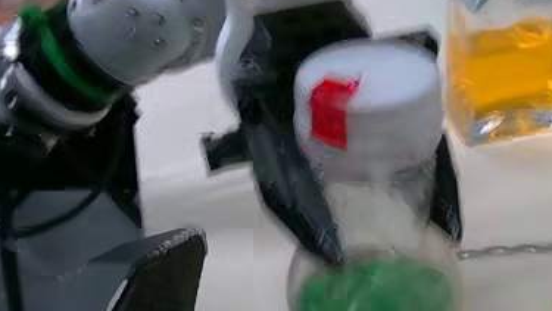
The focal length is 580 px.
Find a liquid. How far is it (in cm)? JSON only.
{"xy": [510, 72], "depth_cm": 42.6}
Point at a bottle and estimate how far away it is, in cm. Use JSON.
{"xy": [515, 14], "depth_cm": 40.6}
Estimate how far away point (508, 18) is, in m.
0.406
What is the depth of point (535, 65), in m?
0.427
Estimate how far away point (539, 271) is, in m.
0.347
